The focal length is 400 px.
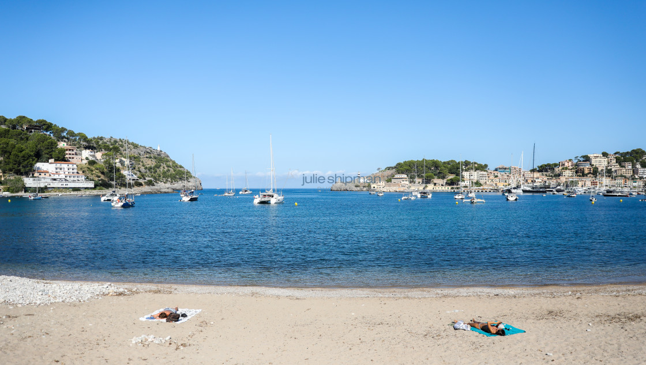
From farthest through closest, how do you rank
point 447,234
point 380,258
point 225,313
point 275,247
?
point 447,234, point 275,247, point 380,258, point 225,313

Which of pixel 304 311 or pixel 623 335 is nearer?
pixel 623 335

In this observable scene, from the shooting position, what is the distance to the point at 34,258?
22.2 meters

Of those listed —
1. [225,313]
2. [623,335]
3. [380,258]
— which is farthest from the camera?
[380,258]

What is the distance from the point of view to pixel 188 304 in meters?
12.5

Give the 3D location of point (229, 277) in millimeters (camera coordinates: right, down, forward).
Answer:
(-4160, 4225, 17828)

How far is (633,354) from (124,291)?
1446cm

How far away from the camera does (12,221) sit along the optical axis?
1693 inches

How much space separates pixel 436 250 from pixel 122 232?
86.3 feet

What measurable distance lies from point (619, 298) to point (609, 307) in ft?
4.88

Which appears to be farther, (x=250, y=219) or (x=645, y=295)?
(x=250, y=219)

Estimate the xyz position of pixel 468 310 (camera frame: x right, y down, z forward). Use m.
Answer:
(4.32, 3.81, 11.89)

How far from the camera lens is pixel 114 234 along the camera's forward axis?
33250 mm

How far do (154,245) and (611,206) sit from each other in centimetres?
8234

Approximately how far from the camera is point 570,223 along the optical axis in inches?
1683

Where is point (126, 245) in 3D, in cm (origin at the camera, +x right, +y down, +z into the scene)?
(-1336, 426, 2708)

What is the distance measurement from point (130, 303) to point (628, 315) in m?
14.6

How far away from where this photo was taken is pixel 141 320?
1059 centimetres

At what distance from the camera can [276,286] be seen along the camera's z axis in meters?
16.2

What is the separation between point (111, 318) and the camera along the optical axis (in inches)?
427

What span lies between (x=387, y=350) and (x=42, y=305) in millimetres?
10005

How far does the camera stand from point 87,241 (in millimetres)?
28750

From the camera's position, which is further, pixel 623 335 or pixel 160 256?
pixel 160 256
